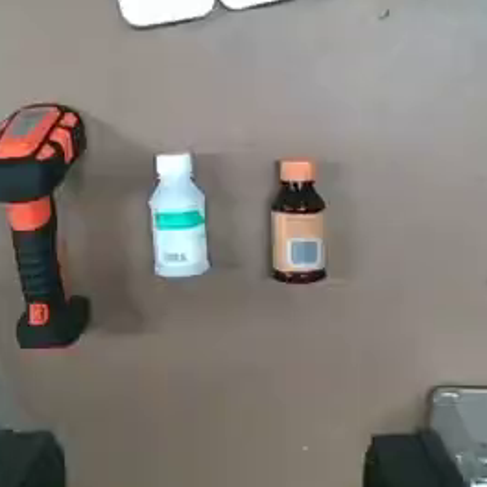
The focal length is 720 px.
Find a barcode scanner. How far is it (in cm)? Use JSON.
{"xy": [32, 150], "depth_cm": 52.7}
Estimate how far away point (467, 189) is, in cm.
59.7
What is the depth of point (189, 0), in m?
0.562
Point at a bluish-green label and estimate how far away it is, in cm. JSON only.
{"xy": [176, 220], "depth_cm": 57.5}
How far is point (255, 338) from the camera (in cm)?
63.7
